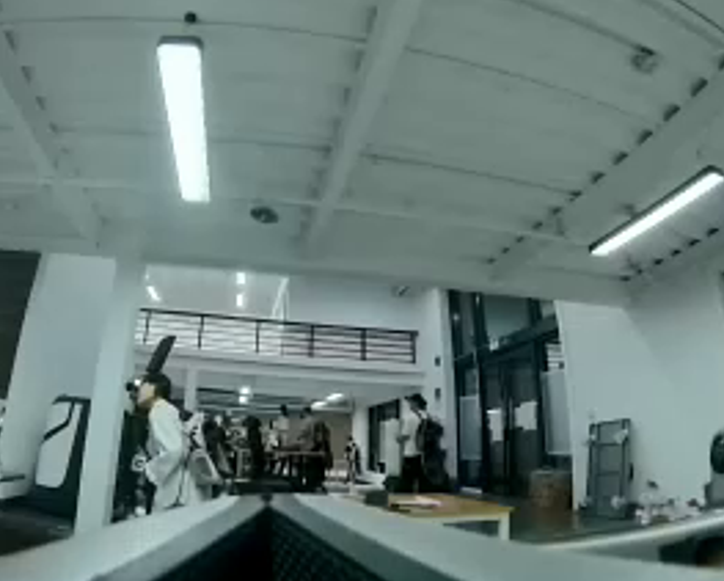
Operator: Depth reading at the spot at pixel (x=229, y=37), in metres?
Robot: Maybe 1.65 m.
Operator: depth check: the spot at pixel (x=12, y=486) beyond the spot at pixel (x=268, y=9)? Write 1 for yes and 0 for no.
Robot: 1
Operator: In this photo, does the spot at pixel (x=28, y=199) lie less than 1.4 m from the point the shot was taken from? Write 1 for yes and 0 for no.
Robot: 0
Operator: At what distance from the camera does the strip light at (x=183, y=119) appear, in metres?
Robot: About 1.71 m from the camera.
